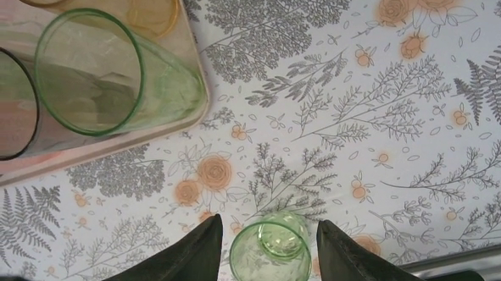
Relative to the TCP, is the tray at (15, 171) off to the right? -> nope
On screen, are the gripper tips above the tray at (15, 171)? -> nope
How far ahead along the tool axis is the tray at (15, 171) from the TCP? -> 0.195 m
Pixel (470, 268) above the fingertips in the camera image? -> nope
